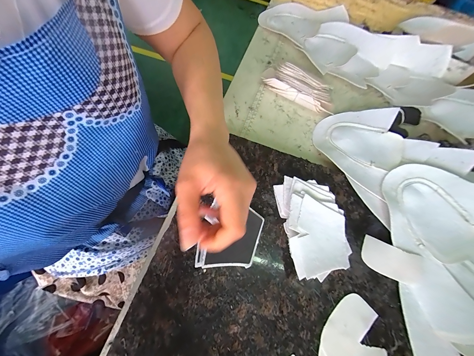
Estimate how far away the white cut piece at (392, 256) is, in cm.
30.6
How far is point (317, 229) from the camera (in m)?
0.295
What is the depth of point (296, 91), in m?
0.418
